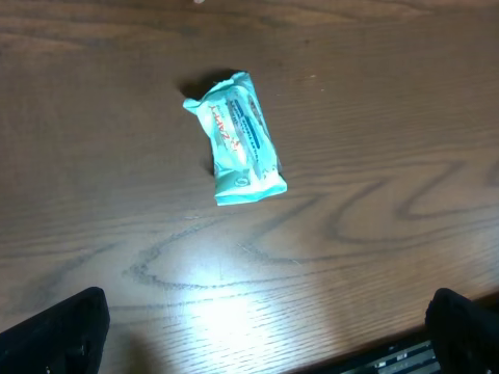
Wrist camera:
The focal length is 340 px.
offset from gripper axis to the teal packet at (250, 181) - left 0.014 metres, down 0.061 metres
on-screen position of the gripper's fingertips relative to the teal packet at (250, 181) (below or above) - below
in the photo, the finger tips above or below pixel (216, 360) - above
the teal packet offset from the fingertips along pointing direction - 0.214 metres
